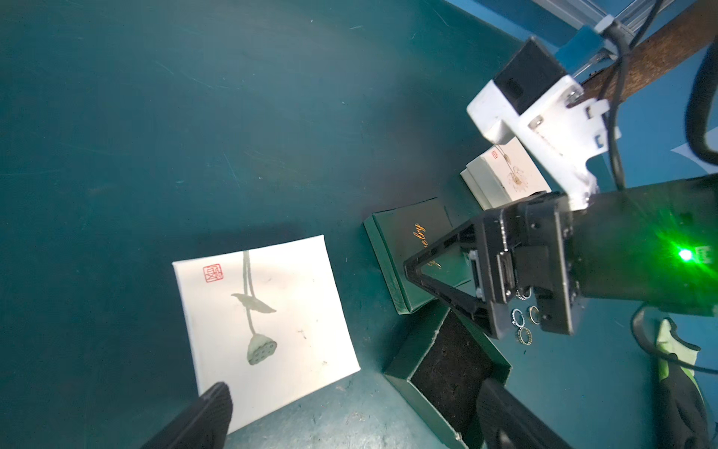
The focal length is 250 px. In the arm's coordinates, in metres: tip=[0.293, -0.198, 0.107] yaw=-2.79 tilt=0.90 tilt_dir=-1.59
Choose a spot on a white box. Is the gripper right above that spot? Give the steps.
White box: at (270, 342)
Going straight down, the gripper lands at: (313, 363)
Offset right in the image: about -0.026 m
Offset up in the image: about 0.012 m
Image right, in the arm's axes = (cos(yaw), sin(yaw)) = (cos(-2.79), sin(-2.79)) = (-0.939, -0.344)
Image up, in the arm's axes = (-sin(yaw), cos(yaw)) = (0.344, -0.939)
Move = offset right * image right + offset up * image up = -0.026 * (-0.939, -0.344) + 0.012 * (0.344, -0.939) = (0.029, -0.002) m
Target = tip + move = (0.293, -0.198) + (0.029, -0.002) = (0.322, -0.200) m
Length of the move = sqrt(0.029^2 + (-0.002)^2) = 0.029 m
Lined up (within 0.02 m)? 0.029 >= 0.02, so no
